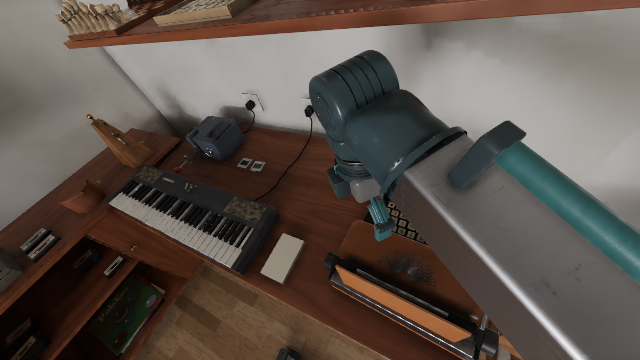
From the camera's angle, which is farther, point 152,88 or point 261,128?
point 152,88

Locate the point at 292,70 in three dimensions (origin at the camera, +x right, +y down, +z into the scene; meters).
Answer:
(-0.095, -0.380, 0.805)

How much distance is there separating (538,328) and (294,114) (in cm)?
94.9

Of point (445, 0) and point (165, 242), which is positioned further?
point (165, 242)

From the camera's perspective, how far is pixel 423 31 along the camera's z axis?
551 mm

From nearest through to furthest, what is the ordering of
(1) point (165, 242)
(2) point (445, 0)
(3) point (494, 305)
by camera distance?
(3) point (494, 305) < (2) point (445, 0) < (1) point (165, 242)

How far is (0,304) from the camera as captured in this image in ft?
2.513

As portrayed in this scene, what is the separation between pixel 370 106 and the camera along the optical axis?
0.198 meters

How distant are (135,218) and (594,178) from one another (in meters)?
1.473

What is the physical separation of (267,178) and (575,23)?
861 mm

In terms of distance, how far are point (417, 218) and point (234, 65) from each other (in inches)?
37.76

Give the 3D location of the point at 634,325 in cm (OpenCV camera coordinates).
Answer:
(15.5, 7.2, 11.4)

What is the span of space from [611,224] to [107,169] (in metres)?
1.560

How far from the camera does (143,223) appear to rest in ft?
2.878

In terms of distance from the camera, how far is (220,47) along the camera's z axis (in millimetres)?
866

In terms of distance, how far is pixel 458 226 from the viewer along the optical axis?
0.475 feet

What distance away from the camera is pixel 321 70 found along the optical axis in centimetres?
75.5

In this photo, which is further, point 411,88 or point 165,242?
point 165,242

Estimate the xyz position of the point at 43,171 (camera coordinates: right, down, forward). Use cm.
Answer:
(-134.3, -4.1, 112.6)

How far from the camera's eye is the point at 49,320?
101.8 centimetres

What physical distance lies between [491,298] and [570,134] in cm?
70.5

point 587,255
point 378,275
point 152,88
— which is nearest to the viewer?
point 587,255

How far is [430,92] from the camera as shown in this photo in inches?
25.83
